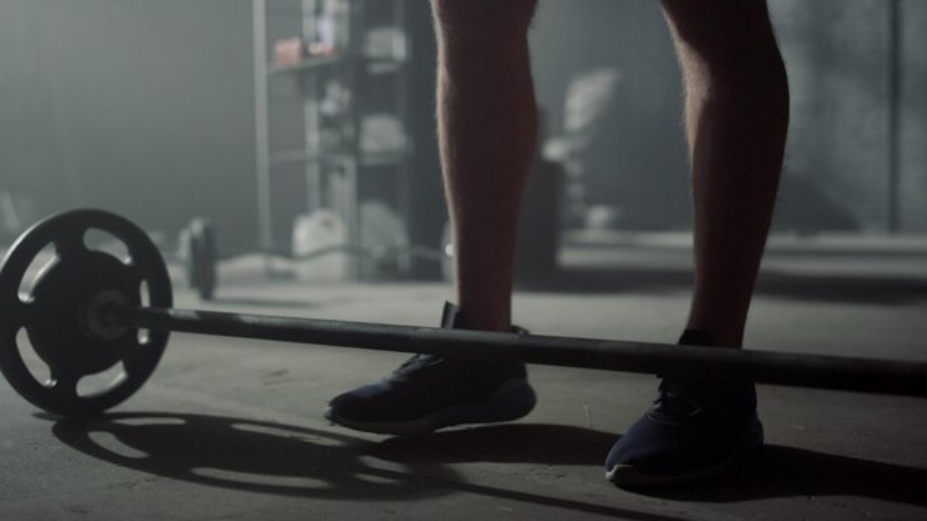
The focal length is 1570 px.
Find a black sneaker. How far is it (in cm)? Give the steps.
Location: (437, 394)
Opposite edges: (325, 413), (526, 379)
Apparent span = √((526 − 325)² + (413 − 379)²) = 204 px
Actual span ≈ 28.2 cm
Distance from the camera = focal length × actual span / apparent span = 1570 × 28.2 / 204 = 217.0 cm
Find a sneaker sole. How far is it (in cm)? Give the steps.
Location: (456, 415)
Opposite edges: (329, 421), (536, 400)
Apparent span = √((536 − 329)² + (421 − 400)²) = 208 px
Actual span ≈ 29.3 cm
Distance from the camera = focal length × actual span / apparent span = 1570 × 29.3 / 208 = 221.2 cm
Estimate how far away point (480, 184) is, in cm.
222.4
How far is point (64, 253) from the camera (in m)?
2.304
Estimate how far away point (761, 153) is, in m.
1.996
